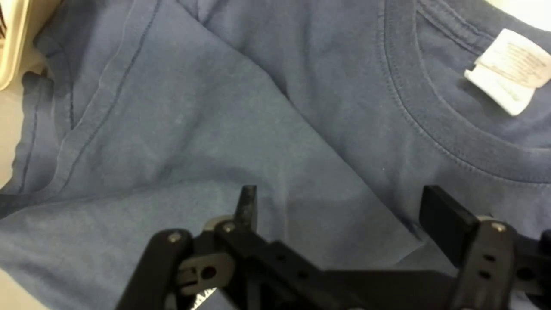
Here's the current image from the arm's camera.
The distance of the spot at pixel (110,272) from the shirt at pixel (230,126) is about 148 mm.
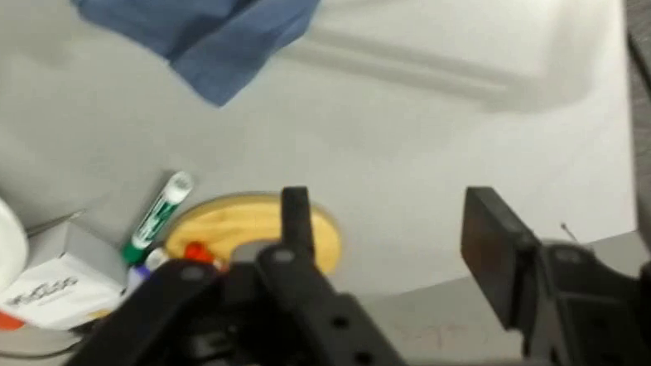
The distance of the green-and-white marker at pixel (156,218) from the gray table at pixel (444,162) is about 237 mm.
